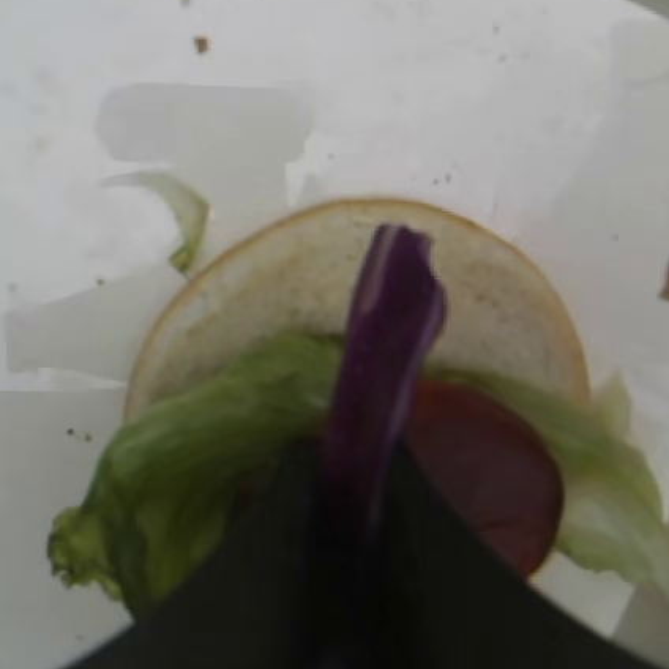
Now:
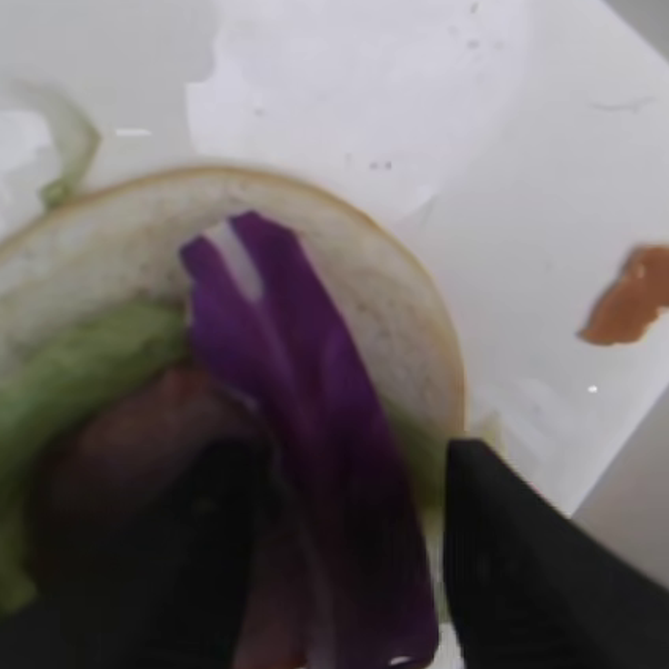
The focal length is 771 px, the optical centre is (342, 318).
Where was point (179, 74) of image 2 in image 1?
[260, 141]
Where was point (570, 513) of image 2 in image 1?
out of view
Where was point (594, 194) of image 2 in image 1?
[645, 163]
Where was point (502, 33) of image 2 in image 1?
[527, 43]
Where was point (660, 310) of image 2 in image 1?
out of view
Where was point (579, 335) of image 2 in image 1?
[662, 295]
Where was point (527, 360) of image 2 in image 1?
[616, 326]
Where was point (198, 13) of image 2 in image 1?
[266, 89]
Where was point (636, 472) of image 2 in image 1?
out of view
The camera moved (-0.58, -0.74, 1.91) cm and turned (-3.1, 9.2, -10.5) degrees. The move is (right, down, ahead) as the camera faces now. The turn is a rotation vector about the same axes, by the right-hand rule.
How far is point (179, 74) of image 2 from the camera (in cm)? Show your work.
In image 1: (260, 141)
Lens distortion: small
Corrected for the turn = (260, 141) rotated by (3.1, -9.2, 10.5) degrees = (170, 67)
Disparity in x = 170 − 179 = -9 px, too small to triangulate
Estimated depth ≈ 11.8 cm
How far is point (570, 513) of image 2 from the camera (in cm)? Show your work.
In image 1: out of view, so can't triangulate
Estimated depth ≈ 16.9 cm
